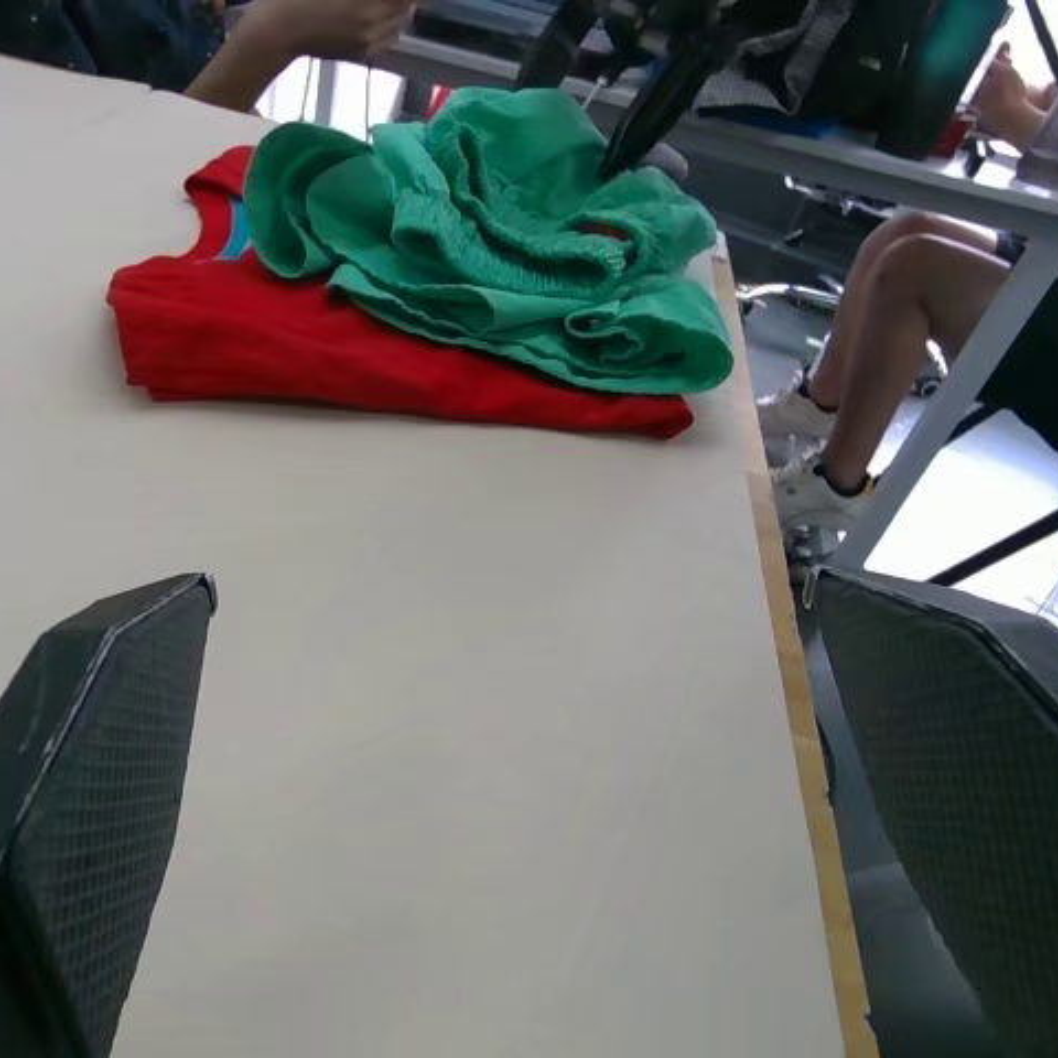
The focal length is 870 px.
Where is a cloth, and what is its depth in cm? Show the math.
Pixel: (472, 230)
Edge pixels: (264, 141), (684, 275)
Size in pixels = √((684 − 264)² + (275 − 141)²) = 441 px
Actual size ≈ 20.2 cm
Depth = focal length × actual size / size in pixels = 870 × 20.2 / 441 = 39.9 cm
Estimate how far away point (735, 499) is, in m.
0.33
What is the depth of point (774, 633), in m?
0.27
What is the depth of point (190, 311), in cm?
32.1
